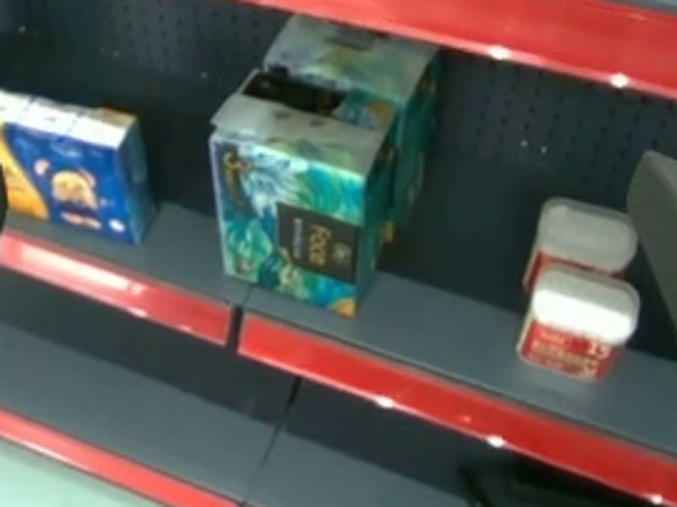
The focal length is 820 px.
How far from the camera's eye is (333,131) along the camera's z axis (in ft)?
2.056

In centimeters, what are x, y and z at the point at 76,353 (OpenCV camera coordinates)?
(-34.3, 13.1, 105.9)

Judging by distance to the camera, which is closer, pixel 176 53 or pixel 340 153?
pixel 340 153

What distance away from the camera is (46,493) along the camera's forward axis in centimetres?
109.4

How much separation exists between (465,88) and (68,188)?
0.390 m

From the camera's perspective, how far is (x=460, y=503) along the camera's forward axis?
39.84 inches

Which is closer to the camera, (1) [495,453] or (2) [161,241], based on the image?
(2) [161,241]

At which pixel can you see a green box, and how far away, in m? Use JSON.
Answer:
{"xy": [326, 163], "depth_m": 0.613}

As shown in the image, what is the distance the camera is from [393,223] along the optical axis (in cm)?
77.0

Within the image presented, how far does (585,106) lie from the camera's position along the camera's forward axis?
783 millimetres

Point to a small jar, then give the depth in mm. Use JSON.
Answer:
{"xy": [578, 303], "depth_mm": 686}

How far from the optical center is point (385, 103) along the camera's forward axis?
0.653 m

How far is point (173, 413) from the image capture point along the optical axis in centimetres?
102.5

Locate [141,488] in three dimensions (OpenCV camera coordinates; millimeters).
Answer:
(-243, 287, 1009)

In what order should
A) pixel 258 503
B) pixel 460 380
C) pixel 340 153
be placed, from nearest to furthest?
pixel 340 153
pixel 460 380
pixel 258 503

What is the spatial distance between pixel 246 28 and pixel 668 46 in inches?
19.61

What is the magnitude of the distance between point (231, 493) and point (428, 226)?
408 millimetres

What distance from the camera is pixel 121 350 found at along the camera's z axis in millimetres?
1072

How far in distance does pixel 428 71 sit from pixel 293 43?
0.392 ft
